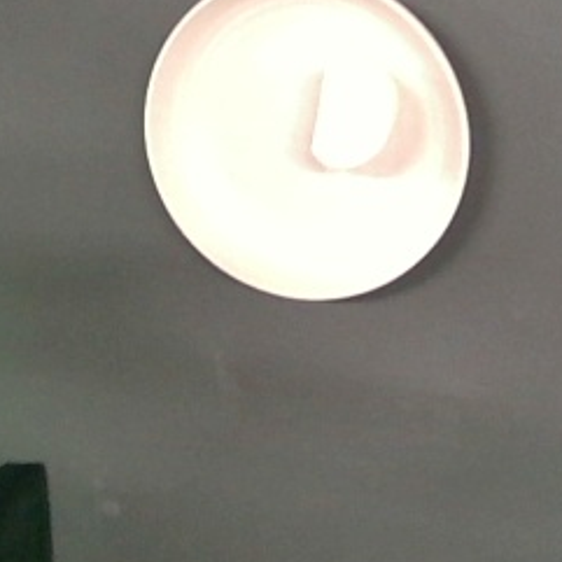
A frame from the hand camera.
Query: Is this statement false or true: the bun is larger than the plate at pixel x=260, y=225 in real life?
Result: False
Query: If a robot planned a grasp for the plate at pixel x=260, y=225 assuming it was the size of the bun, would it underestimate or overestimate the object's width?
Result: Underestimate
